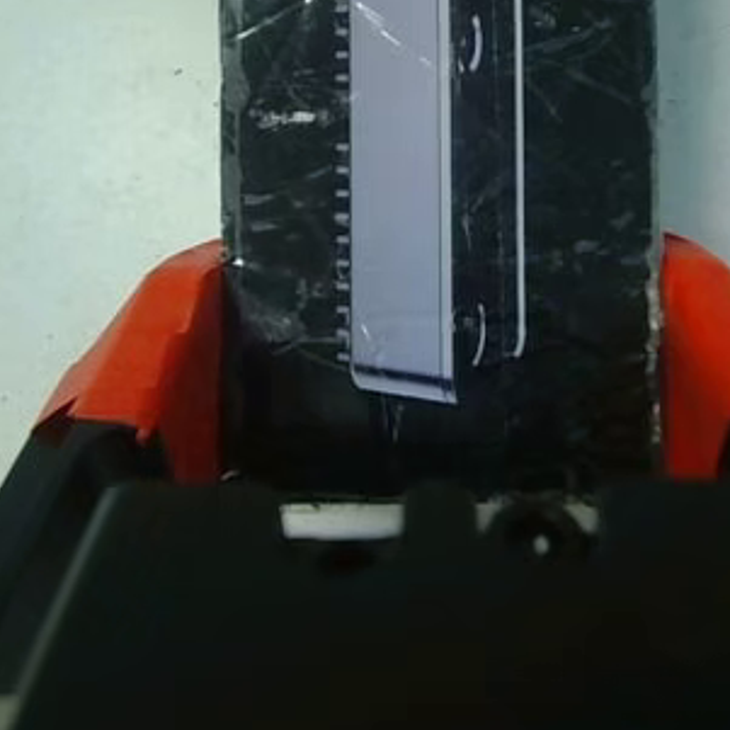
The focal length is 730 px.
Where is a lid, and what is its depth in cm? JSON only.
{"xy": [440, 3], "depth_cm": 10.2}
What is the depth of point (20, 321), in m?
0.147
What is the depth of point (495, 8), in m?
0.101
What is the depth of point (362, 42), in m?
0.104
